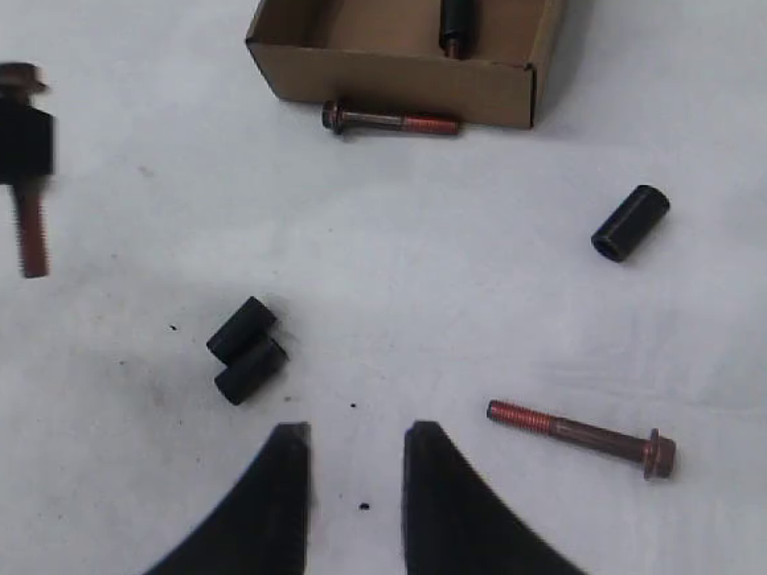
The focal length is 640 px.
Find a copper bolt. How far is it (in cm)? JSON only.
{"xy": [339, 116], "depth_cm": 34.2}
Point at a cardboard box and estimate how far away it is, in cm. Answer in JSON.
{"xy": [333, 29], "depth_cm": 37.0}
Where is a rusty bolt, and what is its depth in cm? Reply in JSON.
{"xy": [16, 83], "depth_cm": 21.2}
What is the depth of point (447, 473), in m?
0.090
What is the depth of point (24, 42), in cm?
43.0
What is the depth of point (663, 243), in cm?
28.9
